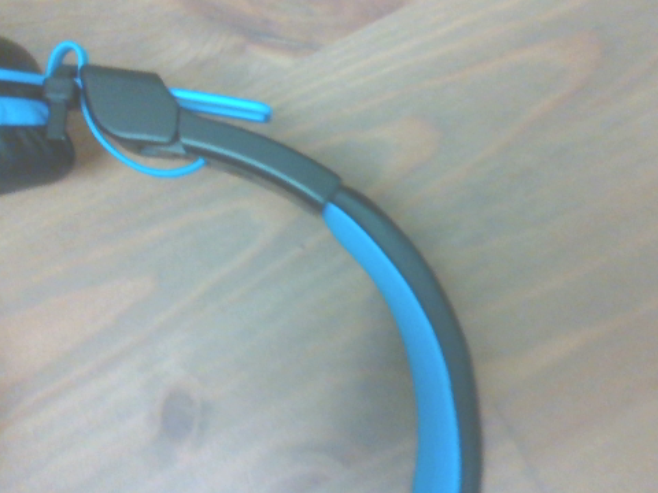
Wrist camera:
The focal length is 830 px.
Could you estimate how far point (233, 352) is from the camera in inches?
Answer:
8.1
What depth would a depth sensor at the camera report for point (432, 296) in inches?
Answer:
7.0
How distant is point (198, 284) from point (233, 352) in inches?
Answer:
0.8
Quick one: depth of point (396, 65) in inches?
Answer:
8.4
Tell me the distance from the viewpoint to point (198, 284). Give it in inches.
Answer:
8.2
depth of point (103, 285)
Give it in inches.
Answer:
8.3
How far from the camera would you say point (357, 333) is in inches?
Answer:
8.0
